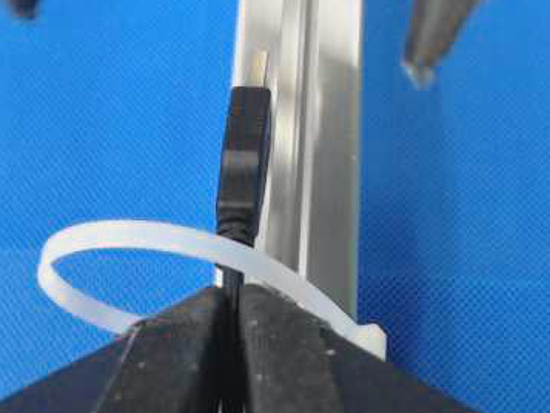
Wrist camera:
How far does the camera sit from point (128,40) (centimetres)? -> Roughly 26.7 centimetres from the viewpoint.
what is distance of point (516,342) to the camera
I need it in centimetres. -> I'd estimate 22.5 centimetres.
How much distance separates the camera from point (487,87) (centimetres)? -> I'd estimate 26.0 centimetres.
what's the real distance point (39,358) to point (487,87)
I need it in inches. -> Somewhere around 5.1 inches.
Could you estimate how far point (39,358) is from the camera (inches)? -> Around 8.7 inches.
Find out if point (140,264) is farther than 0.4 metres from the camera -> No.
